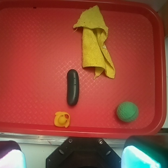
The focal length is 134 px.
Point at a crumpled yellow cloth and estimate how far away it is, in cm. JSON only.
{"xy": [96, 44], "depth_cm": 27.0}
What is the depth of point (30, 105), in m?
0.284
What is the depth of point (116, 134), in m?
0.263
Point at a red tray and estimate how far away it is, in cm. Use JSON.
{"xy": [19, 60], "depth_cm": 29.1}
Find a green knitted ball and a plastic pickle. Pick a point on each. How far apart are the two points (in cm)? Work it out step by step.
Green knitted ball: at (126, 111), depth ≈ 24.7 cm
Plastic pickle: at (72, 87), depth ≈ 26.6 cm
Gap across the image ≈ 11.1 cm
Depth gap = 26.6 - 24.7 = 1.9 cm
Total distance = sqrt(gap across the image^2 + depth gap^2) = sqrt(11.1^2 + 1.9^2) = 11.3 cm
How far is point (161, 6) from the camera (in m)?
0.276
